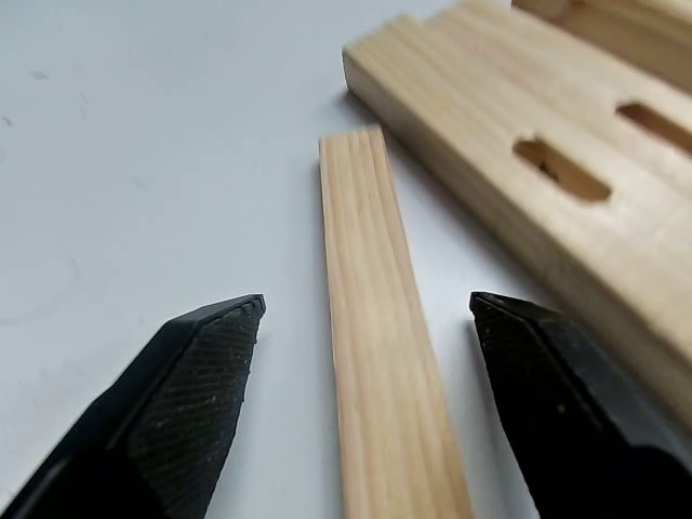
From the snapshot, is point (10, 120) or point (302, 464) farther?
point (10, 120)

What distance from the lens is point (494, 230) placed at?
0.110 metres

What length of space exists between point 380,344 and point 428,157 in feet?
0.255

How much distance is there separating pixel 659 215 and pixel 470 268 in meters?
0.050

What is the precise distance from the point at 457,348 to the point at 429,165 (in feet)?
0.234

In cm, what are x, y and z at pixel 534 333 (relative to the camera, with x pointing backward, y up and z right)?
(-6.6, -1.1, 3.5)

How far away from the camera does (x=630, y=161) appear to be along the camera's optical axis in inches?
3.78

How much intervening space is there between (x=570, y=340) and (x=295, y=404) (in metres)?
0.065

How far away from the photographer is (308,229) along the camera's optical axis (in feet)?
0.377

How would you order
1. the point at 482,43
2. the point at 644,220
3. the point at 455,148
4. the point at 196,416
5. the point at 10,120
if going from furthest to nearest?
the point at 10,120
the point at 482,43
the point at 455,148
the point at 644,220
the point at 196,416

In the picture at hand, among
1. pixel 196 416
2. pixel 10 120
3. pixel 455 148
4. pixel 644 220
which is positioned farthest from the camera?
pixel 10 120

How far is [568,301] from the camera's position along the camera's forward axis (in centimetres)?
9.6

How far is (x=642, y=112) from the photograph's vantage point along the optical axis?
11.1 cm

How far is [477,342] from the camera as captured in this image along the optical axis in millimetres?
96

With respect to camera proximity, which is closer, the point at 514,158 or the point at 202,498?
the point at 202,498

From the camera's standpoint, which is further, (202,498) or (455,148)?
(455,148)

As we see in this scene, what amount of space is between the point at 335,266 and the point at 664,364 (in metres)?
0.086

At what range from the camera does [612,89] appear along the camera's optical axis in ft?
0.376

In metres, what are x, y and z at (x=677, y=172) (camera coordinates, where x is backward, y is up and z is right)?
(-0.094, 0.032, 0.092)

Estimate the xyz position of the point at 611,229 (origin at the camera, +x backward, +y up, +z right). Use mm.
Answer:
(-88, 14, 67)

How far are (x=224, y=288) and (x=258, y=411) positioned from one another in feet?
0.138

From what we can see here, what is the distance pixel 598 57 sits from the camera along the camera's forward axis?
0.407 ft

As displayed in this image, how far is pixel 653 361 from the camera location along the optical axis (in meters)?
0.079
